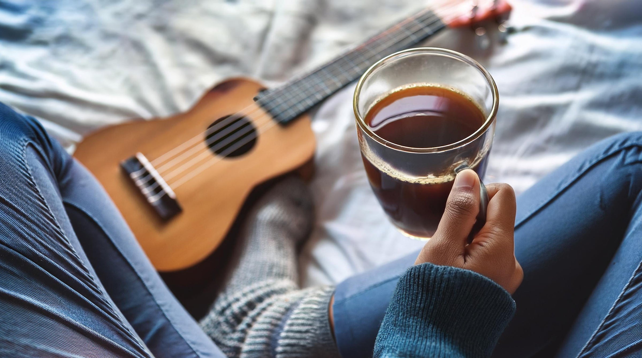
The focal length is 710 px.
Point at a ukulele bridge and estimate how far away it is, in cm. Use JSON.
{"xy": [151, 186], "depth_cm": 68.3}
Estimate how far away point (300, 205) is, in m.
0.703
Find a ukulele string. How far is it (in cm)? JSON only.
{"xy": [222, 155], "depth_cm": 71.1}
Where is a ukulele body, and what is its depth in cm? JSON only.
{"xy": [201, 188], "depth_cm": 68.7}
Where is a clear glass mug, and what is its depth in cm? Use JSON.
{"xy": [424, 167], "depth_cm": 46.0}
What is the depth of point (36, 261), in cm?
48.5
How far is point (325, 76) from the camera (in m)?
0.739
